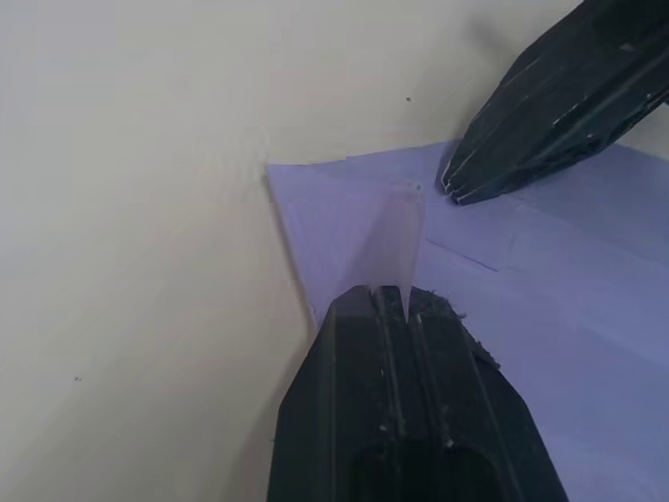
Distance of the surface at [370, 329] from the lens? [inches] 3 in
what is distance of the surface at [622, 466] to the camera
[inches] 4 in
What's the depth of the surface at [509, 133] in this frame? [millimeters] 113 mm
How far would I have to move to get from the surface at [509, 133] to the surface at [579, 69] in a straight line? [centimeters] 2 cm
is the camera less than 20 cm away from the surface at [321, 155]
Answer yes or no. yes
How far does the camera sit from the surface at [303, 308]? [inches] 4 in
